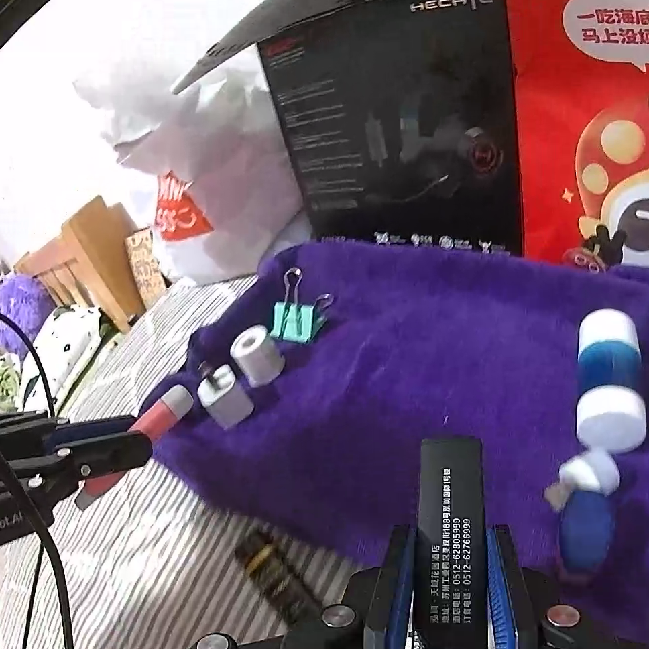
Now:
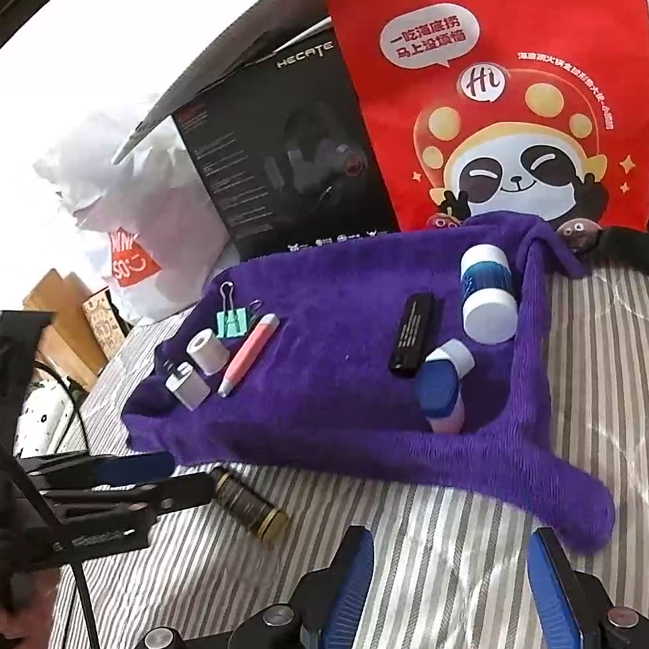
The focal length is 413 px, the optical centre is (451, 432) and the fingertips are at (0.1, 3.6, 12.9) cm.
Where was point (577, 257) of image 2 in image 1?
out of view
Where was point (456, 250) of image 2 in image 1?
[596, 303]
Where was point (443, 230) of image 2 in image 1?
[583, 272]
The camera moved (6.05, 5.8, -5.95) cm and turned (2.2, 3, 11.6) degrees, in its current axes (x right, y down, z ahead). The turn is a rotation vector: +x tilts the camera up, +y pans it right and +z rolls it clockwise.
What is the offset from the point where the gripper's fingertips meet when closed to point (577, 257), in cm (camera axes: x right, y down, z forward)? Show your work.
In image 1: out of view, so can't triangulate
Depth by eye ≈ 29.1 cm
Right of the camera ≈ 9.8 cm
Down from the camera ≈ -13.7 cm
From the fingertips = (right, down, depth) − fingertips = (9.8, -13.7, 29.1) − (0.1, 3.6, 12.9) = (9.7, -17.3, 16.2) cm
Between the fingers? no
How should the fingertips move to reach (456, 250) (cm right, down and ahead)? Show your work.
In image 1: (596, 303)
Lens distortion: too large to triangulate
Depth by eye ≈ 31.2 cm
Right of the camera ≈ 0.4 cm
Down from the camera ≈ -14.8 cm
From the fingertips = (right, down, depth) − fingertips = (0.4, -14.8, 31.2) − (0.1, 3.6, 12.9) = (0.3, -18.4, 18.3) cm
Between the fingers? no
